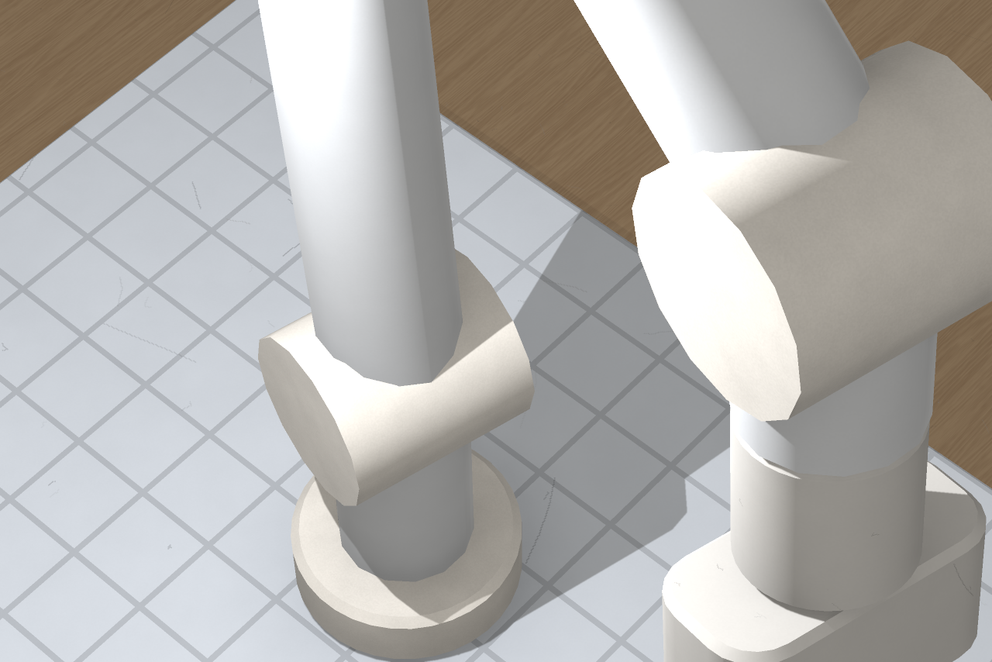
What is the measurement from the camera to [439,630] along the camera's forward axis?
126.4 centimetres

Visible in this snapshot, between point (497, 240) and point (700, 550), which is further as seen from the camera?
point (497, 240)

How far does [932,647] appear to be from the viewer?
92.4cm

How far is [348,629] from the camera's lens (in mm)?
1271

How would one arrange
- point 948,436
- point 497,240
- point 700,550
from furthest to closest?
point 948,436, point 497,240, point 700,550

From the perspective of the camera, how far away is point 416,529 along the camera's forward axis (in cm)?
123.3

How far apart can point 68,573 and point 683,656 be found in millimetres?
490

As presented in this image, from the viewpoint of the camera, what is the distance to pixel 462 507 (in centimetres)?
124.5

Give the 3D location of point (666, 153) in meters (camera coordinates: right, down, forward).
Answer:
(0.050, -0.052, 0.816)

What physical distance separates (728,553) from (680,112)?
0.175 meters

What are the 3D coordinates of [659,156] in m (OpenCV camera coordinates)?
(0.140, -0.150, 2.403)

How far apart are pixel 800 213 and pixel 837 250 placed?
15 mm

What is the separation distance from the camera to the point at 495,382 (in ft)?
3.834

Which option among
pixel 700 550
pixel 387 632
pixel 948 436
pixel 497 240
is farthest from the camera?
pixel 948 436

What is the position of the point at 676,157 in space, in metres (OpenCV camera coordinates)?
(0.052, -0.050, 0.809)

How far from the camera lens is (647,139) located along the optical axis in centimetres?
241.4

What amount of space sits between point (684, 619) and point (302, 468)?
0.484 meters

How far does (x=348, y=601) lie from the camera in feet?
4.140

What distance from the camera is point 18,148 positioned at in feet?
7.930

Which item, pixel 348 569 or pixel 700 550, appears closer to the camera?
pixel 700 550

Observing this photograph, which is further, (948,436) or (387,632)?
(948,436)

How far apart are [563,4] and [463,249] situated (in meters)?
1.116

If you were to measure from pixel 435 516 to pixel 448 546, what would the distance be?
0.031m
